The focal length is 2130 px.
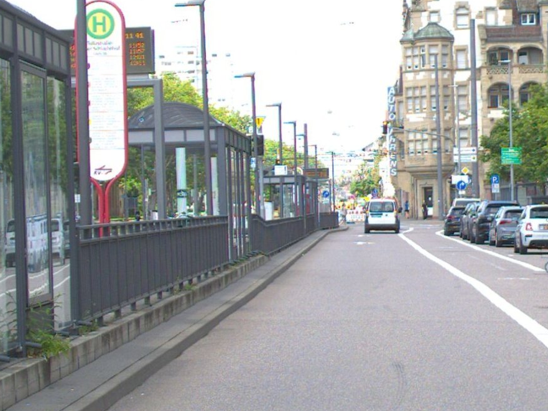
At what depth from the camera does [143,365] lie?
18292 millimetres

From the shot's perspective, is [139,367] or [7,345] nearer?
[7,345]

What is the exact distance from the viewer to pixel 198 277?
93.1 feet

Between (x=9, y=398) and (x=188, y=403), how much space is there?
2809mm

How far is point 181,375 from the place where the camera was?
19038 millimetres

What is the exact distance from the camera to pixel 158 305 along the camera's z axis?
80.4 ft

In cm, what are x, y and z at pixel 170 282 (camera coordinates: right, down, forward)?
(-120, 89, 2480)

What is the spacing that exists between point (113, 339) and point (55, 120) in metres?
2.48

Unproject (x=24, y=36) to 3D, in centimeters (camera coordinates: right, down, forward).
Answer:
(-181, -122, 1561)

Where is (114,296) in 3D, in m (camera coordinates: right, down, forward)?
(-1.48, 0.84, 19.91)

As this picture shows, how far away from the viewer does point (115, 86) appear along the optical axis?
2331 cm

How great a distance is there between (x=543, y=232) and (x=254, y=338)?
39858mm

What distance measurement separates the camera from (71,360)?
1615cm

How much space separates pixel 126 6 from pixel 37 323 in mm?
8070

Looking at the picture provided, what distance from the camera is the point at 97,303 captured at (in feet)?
61.8

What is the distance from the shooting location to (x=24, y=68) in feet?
51.9

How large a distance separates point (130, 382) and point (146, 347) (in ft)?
12.4

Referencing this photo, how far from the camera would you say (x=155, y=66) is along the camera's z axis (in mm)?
28112

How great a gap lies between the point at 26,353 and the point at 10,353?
1.21m
